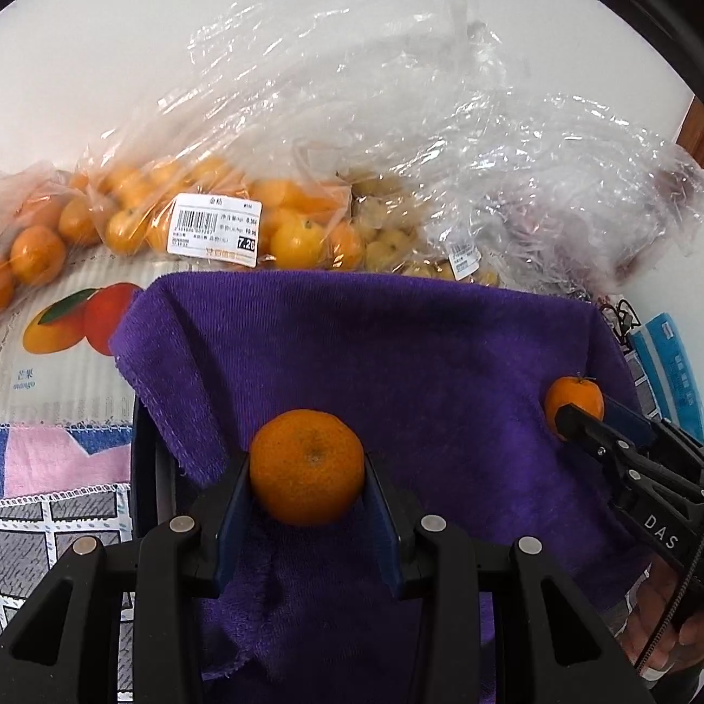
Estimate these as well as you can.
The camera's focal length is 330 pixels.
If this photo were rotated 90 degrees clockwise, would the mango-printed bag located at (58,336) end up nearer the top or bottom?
top
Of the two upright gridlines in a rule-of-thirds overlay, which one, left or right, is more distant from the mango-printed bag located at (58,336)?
right
